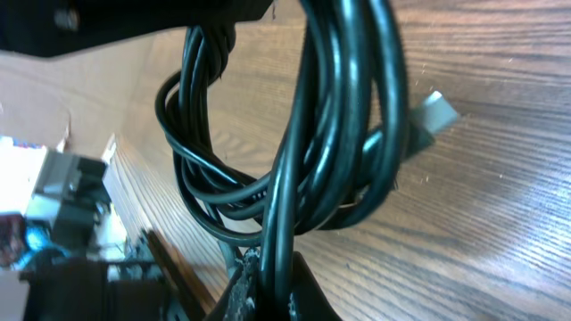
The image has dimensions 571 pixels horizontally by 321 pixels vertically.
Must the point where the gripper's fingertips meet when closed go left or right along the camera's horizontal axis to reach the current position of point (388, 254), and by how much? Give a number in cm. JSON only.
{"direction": "right", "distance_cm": 7.7}

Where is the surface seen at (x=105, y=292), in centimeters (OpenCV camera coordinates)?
(-19.2, 14.5, 31.0)

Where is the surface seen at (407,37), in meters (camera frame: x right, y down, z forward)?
(0.105, -0.103, 0.244)

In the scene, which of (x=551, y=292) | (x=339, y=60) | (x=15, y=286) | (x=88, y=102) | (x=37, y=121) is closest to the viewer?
(x=339, y=60)

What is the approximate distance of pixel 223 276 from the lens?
1.101 feet

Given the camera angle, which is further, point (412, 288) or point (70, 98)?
point (70, 98)

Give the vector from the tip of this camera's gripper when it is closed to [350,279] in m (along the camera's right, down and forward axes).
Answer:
(0.053, 0.060, 0.133)

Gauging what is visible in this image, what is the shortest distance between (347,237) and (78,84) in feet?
2.510

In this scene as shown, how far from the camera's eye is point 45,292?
267 millimetres

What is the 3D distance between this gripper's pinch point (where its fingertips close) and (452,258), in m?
0.142

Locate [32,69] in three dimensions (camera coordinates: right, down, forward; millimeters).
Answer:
(-559, -199, 640)

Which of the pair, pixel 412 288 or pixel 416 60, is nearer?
pixel 412 288

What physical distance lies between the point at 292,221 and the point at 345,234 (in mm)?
178

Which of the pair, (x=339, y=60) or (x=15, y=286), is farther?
(x=15, y=286)

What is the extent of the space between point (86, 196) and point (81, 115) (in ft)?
10.850

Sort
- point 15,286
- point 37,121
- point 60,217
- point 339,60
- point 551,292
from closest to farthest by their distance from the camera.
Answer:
point 339,60 < point 551,292 < point 15,286 < point 37,121 < point 60,217

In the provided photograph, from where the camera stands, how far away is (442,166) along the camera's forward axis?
20.0cm

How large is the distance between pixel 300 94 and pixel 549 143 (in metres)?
0.172

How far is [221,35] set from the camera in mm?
118

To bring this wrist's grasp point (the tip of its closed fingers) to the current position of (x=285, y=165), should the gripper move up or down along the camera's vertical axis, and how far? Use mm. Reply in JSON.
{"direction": "up", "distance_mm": 33}

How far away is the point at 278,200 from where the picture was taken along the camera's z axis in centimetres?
7.7

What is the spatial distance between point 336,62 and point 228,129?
0.346 m

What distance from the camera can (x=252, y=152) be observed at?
0.354 metres

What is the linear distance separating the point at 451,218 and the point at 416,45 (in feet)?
0.460

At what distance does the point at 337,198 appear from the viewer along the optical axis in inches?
3.01

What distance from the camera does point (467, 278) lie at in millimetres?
175

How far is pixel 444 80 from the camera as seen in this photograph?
21.3 cm
